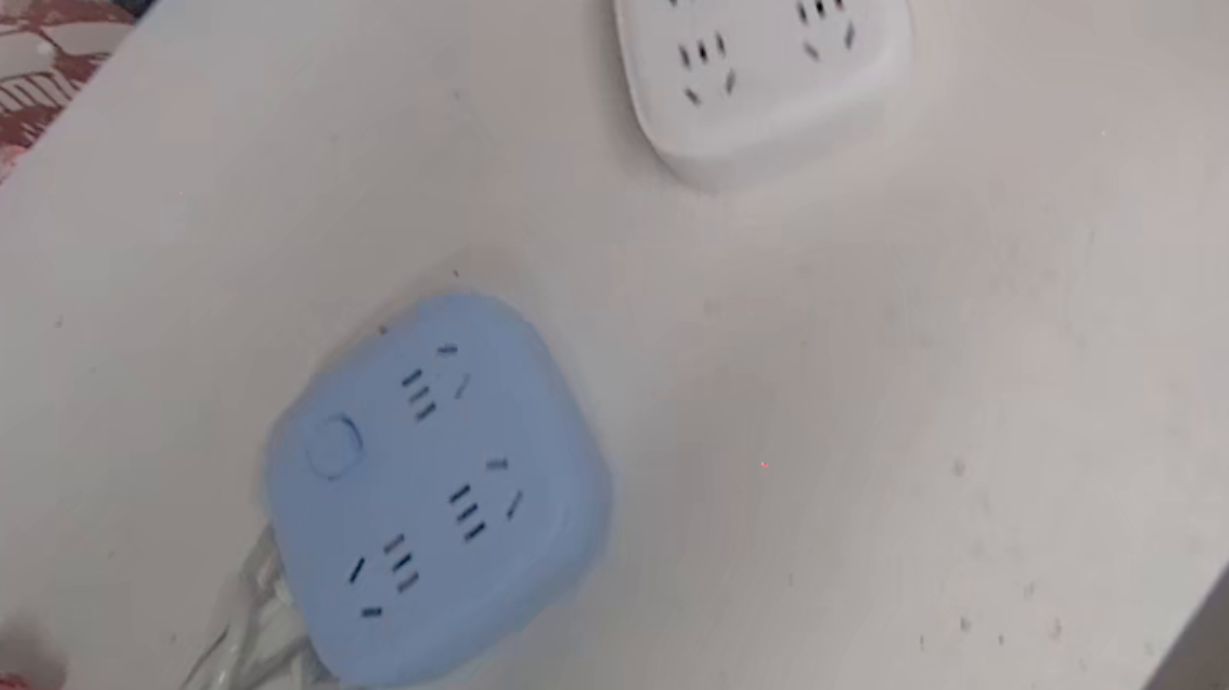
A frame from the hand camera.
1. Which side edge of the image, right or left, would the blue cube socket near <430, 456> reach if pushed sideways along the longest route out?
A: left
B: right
B
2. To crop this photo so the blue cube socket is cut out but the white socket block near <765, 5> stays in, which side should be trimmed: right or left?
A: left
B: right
A
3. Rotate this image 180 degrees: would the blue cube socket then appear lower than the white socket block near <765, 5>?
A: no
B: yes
A
